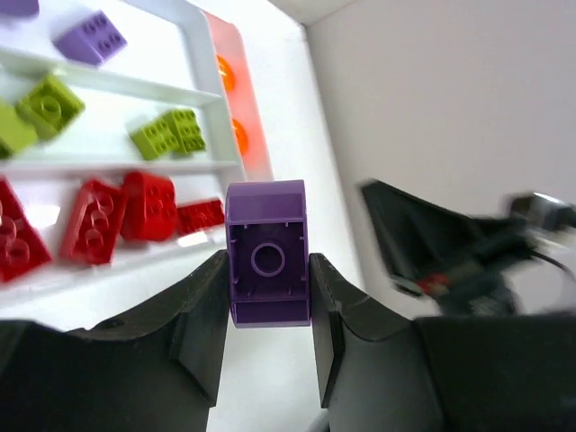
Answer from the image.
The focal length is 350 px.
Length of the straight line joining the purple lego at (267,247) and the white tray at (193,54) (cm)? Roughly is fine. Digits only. 36
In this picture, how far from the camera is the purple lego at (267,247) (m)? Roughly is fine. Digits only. 0.14
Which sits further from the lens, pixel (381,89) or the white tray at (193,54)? pixel (381,89)
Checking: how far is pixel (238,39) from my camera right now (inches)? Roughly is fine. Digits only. 18
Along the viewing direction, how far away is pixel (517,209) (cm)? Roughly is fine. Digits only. 32
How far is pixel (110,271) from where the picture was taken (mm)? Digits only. 294
